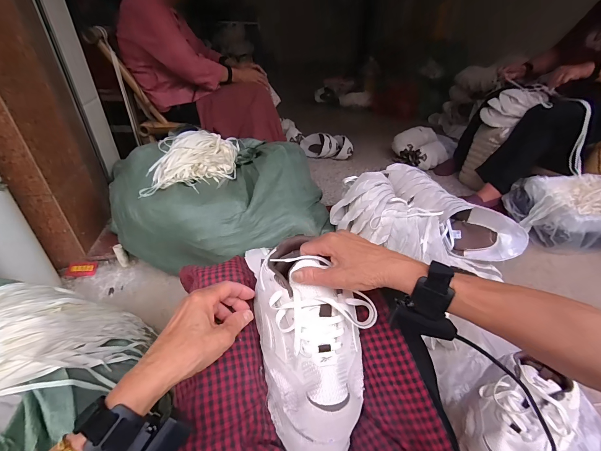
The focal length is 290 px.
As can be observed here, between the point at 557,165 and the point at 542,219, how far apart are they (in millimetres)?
362

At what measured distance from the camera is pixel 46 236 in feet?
2.931

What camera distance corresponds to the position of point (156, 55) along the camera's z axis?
1.091m

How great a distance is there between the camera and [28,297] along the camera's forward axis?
0.527 metres

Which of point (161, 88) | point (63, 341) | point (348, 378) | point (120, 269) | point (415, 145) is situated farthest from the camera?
point (415, 145)

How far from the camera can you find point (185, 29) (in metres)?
1.194

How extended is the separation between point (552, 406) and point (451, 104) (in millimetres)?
2145

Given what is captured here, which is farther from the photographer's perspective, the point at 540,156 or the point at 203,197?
the point at 540,156

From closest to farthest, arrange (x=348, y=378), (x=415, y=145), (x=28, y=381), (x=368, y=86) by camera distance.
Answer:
(x=348, y=378)
(x=28, y=381)
(x=415, y=145)
(x=368, y=86)

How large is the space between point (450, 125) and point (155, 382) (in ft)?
8.006

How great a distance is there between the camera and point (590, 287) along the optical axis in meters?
1.052

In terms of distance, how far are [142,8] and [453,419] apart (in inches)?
59.48

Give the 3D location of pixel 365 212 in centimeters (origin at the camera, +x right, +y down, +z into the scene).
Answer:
(19.3, -3.8, 85.0)

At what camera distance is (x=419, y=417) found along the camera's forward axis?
0.340 m

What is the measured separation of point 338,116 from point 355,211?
178.0 centimetres

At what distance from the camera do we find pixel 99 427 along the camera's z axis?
230 mm

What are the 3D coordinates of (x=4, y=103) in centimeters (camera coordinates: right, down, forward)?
(-71.5, -29.5, 69.4)

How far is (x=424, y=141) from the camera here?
1544 mm

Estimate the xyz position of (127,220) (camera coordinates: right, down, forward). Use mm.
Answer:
(-516, -15, 856)

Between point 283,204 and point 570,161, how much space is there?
123.8cm

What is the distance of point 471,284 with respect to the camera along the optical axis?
28.4 centimetres

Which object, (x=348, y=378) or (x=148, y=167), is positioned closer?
(x=348, y=378)

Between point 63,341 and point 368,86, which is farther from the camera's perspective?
point 368,86
